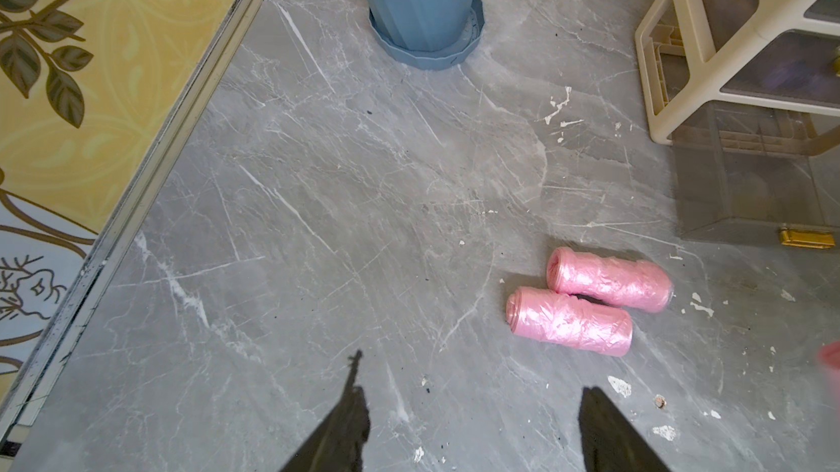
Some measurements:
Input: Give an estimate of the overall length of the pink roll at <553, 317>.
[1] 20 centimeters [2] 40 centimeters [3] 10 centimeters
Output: [3] 10 centimeters
